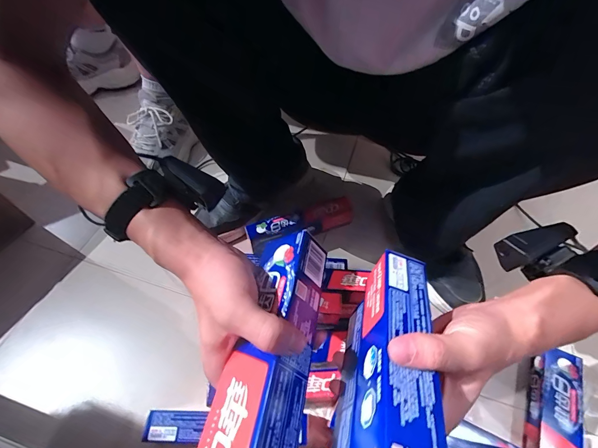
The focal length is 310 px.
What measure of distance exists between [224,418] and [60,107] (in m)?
0.28

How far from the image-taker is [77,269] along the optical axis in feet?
1.87

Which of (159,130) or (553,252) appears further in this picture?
(159,130)

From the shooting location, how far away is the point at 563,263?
27.6 centimetres

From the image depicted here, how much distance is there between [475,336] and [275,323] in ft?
0.47

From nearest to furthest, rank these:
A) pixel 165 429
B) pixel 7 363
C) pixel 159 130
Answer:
1. pixel 165 429
2. pixel 7 363
3. pixel 159 130

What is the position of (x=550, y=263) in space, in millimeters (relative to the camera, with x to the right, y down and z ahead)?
(229, 36, 282)

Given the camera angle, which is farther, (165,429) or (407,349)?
(165,429)

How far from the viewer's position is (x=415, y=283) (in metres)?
0.27

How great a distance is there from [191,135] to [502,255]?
0.66 metres

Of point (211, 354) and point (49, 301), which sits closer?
point (211, 354)

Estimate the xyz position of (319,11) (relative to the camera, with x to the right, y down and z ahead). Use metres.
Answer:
(0.017, -0.176, 0.256)

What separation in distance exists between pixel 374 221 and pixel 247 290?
45.1cm

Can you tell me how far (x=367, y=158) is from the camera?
0.74m

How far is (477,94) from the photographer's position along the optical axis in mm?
229

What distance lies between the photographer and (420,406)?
18.9 cm

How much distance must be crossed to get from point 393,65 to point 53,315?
0.65m

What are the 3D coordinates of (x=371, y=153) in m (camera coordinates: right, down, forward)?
(0.174, -0.167, 0.739)

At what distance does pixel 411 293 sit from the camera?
0.25 meters

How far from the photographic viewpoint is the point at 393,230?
619mm

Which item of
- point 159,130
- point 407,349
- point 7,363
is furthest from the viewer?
point 159,130

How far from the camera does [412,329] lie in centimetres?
23.0

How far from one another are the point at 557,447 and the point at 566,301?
292 mm
